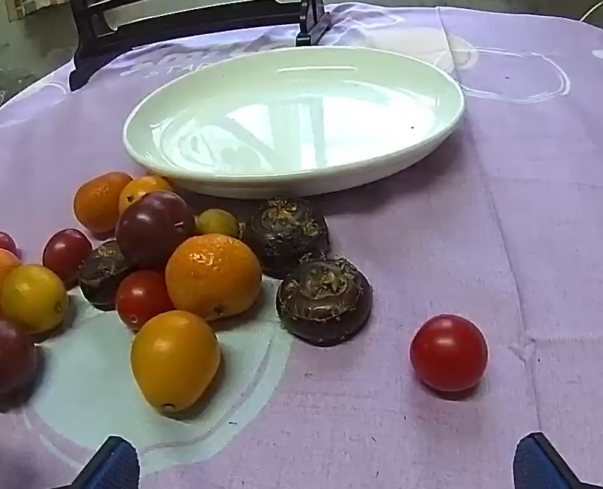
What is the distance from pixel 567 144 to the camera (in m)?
0.30

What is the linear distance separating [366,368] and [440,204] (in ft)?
0.41

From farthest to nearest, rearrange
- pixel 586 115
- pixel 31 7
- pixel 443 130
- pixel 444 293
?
1. pixel 31 7
2. pixel 586 115
3. pixel 443 130
4. pixel 444 293

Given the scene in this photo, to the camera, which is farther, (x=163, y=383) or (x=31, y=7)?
(x=31, y=7)

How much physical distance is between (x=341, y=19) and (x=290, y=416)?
2.004ft

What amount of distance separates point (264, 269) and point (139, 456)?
4.31 inches

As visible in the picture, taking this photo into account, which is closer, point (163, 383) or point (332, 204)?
point (163, 383)

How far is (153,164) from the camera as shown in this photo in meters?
0.27

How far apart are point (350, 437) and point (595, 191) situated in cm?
22.6

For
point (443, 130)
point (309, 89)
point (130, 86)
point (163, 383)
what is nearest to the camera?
point (163, 383)

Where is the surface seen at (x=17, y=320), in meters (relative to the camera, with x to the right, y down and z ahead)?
(-0.151, 0.035, 0.211)

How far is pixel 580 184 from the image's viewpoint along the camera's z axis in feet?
0.87

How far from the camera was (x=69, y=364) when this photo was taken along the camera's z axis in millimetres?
206

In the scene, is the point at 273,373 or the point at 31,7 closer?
the point at 273,373

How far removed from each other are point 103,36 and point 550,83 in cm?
61.4

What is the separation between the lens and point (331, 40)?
0.56 m

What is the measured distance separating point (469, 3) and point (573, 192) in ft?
3.29

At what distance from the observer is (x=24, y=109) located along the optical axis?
0.55 m

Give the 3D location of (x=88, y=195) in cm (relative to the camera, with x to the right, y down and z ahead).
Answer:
(-13.6, -3.4, 27.6)

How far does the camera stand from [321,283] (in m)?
0.20

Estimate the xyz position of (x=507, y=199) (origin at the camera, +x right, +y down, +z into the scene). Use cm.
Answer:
(12.4, -3.0, 26.3)

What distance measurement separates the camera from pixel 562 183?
0.883 feet

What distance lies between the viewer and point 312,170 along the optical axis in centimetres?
24.4
